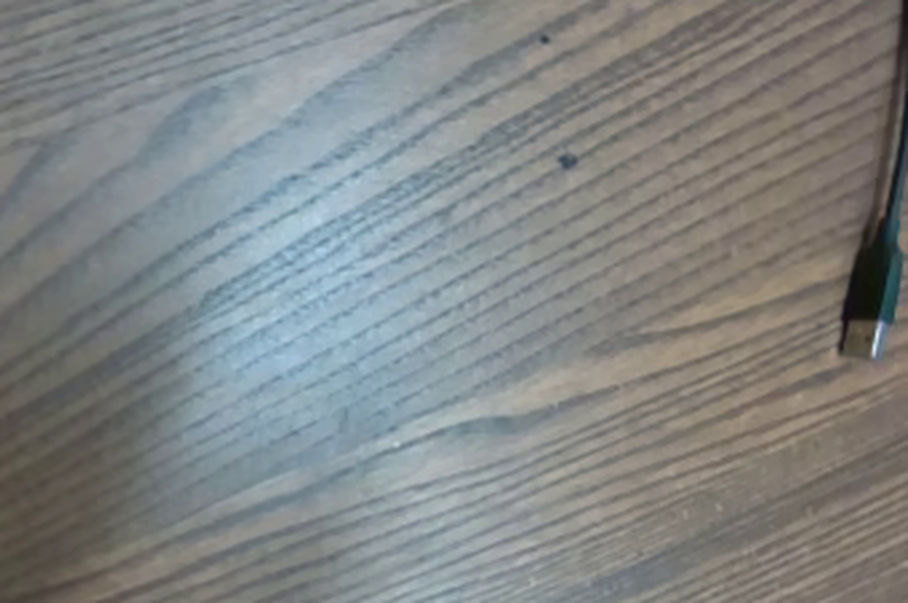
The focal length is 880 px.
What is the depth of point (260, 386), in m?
0.271
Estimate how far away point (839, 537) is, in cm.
31.1
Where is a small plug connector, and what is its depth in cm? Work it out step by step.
Pixel: (874, 292)
Edges: (860, 356), (886, 226)
Apparent size = √((886 - 860)² + (356 - 226)²) = 133 px
Actual size ≈ 4.7 cm
Depth = focal length · actual size / apparent size = 880 · 4.7 / 133 = 31.1 cm
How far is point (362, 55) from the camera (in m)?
0.274
